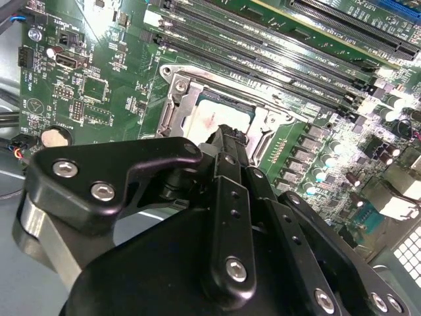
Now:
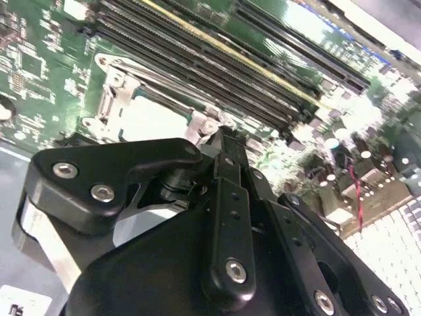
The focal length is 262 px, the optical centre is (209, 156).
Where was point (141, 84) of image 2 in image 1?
[203, 89]
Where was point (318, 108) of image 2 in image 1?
[375, 81]
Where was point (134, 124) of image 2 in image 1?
[197, 131]
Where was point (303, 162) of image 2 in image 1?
[363, 146]
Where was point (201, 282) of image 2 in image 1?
on the gripper
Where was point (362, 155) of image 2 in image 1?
out of view
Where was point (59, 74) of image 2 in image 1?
[121, 93]
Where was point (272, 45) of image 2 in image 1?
[323, 32]
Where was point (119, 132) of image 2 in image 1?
hidden
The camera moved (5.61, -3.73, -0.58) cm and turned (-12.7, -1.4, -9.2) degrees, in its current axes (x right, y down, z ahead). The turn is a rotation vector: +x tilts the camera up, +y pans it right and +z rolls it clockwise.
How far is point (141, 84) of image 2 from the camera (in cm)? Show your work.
Same point in image 1: (203, 89)
Lens distortion: small
Without the rotation = (203, 89) rotated by (12.7, 1.4, 9.2) degrees = (226, 23)
Disparity in x = 226 - 141 = 85 px
Pixels from centre = 226 - 209 = 17 px
Depth = (focal length × move right - pixels from centre × move ahead) / disparity = (262 × 5.61 - 17 × (-0.58)) / 85 = (1469.82 - (-9.86)) / 85 = 1479.68 / 85 = 17.4 cm
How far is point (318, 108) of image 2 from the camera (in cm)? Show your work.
Same point in image 1: (375, 81)
Lens distortion: small
Without the rotation = (375, 81) rotated by (12.7, 1.4, 9.2) degrees = (414, 43)
Disparity in x = 414 - 318 = 96 px
Pixels from centre = 414 - 209 = 205 px
Depth = (focal length × move right - pixels from centre × move ahead) / disparity = (262 × 5.61 - 205 × (-0.58)) / 96 = (1469.82 - (-118.9)) / 96 = 1588.72 / 96 = 16.5 cm
